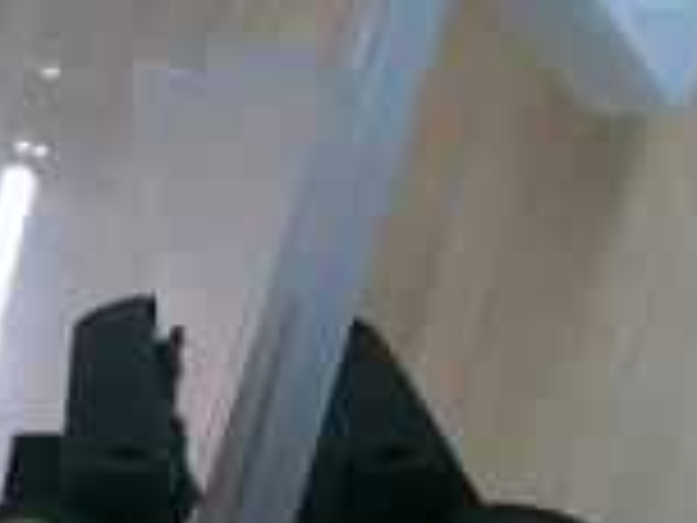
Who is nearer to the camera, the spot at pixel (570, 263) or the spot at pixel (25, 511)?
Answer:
spot at pixel (25, 511)
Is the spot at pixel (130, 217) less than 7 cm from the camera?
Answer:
No.
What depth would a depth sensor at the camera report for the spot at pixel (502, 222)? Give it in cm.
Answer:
19.3
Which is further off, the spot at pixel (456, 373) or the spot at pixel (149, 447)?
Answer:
spot at pixel (456, 373)
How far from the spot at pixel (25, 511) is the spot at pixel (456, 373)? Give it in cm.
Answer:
12.1
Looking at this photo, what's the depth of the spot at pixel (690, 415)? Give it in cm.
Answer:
19.1
